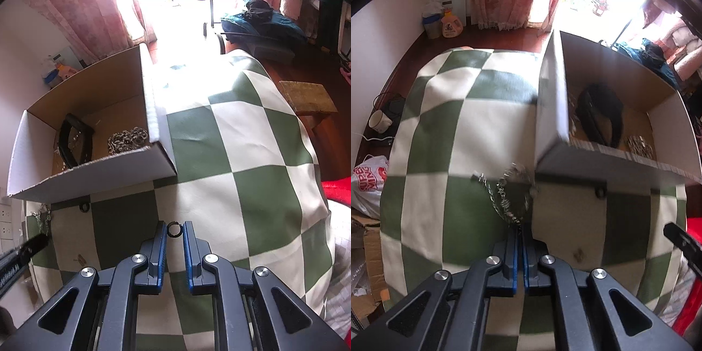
At what distance from the camera does point (417, 72) appear, in centimeters? Return JSON.
=> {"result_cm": 66.0}
Tell me the distance between the bench near (430, 150) and point (465, 128). (Unit: centimeters) Return JSON.
=> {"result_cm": 4.4}
From this vantage point, how far off is point (636, 288), in centimeters? Return JSON.
=> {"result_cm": 13.8}
Does point (377, 190) appear closer to the camera than the bench near (430, 150) in this picture? Return JSON.
=> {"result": false}
Quick one: depth of point (575, 115), in centimeters? Return JSON.
=> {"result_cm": 16.0}
What's the spatial distance between point (575, 115) and point (499, 164), in centimeters? Return JSON.
=> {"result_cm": 9.3}
Where along the depth axis is point (625, 285), counting from the camera, in centimeters? Return JSON.
=> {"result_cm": 13.7}
